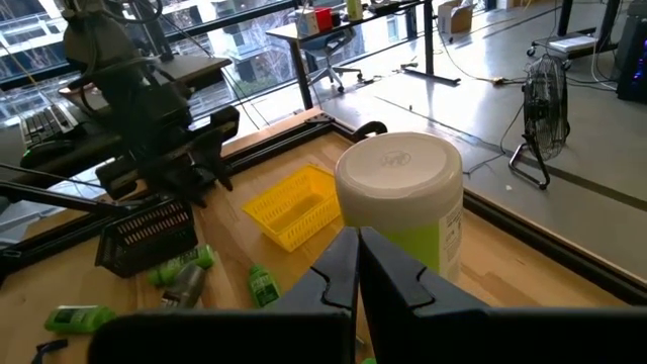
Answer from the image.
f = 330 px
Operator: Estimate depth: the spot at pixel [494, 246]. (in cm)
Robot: The range from the camera to the spot at pixel [494, 246] is 44.4 centimeters.
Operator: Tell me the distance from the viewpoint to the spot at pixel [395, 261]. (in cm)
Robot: The camera sees the spot at pixel [395, 261] at a depth of 7.7 centimeters.
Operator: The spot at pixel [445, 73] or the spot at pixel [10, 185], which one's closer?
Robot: Comparing the spot at pixel [10, 185] with the spot at pixel [445, 73], the nearer to the camera is the spot at pixel [10, 185].
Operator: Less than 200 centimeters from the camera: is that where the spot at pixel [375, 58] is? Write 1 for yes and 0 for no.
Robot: 0
